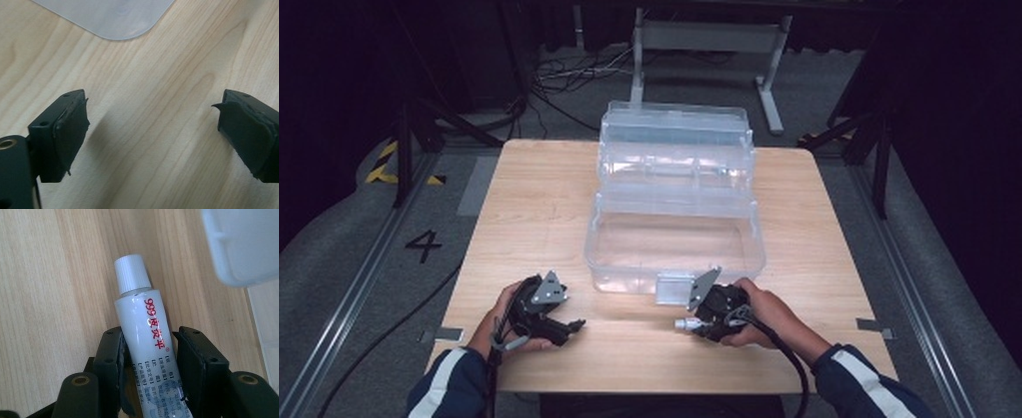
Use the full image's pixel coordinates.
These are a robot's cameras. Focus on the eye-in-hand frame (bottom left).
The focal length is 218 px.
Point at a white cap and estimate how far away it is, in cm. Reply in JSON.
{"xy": [132, 272], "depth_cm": 8.7}
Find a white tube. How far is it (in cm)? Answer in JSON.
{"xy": [153, 359], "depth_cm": 8.4}
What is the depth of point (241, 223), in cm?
11.6
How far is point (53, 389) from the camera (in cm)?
10.8
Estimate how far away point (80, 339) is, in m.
0.109
